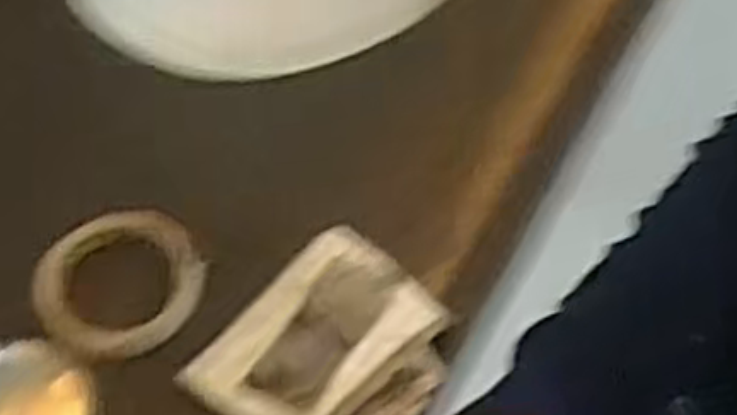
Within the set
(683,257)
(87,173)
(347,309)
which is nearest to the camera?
(683,257)

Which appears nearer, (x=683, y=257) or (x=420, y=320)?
(x=683, y=257)

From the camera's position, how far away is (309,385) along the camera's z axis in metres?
0.690

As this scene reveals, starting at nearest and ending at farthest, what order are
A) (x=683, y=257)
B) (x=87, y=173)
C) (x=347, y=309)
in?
(x=683, y=257) → (x=347, y=309) → (x=87, y=173)

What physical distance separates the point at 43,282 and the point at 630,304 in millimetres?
421

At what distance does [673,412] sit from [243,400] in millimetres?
352

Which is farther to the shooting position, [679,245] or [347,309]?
[347,309]

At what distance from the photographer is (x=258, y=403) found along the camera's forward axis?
2.252 feet

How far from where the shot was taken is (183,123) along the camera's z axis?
841mm

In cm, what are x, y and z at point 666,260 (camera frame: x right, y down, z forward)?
(10.6, 1.9, 44.0)

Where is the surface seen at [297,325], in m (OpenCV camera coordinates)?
(-0.042, 0.069, 0.712)

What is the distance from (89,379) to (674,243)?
394 millimetres

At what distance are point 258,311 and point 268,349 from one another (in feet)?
0.101

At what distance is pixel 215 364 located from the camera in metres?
0.710

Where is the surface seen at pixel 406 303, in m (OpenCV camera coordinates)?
(0.022, 0.056, 0.720)

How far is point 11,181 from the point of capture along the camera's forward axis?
2.678 feet

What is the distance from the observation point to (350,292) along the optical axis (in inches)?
28.25

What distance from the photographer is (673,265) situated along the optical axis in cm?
43.6

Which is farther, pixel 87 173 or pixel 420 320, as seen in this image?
pixel 87 173

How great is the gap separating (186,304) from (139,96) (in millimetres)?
165

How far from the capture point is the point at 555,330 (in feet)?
1.372

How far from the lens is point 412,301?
0.722 metres

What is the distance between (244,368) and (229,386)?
0.046 feet
